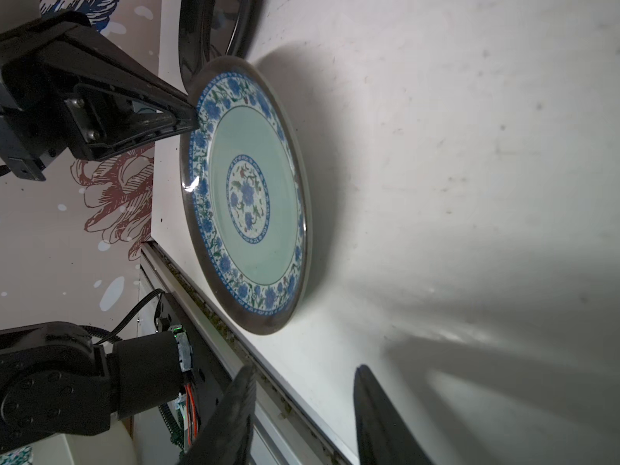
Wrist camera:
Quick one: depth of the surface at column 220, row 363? 0.225 m
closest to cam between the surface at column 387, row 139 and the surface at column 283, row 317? The surface at column 387, row 139
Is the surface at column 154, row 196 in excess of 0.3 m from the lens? Yep
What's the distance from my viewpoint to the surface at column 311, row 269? 0.138 m
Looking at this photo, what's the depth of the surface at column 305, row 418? 0.159 m
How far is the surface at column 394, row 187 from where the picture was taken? 0.099 m
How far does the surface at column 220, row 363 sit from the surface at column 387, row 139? 0.215 m
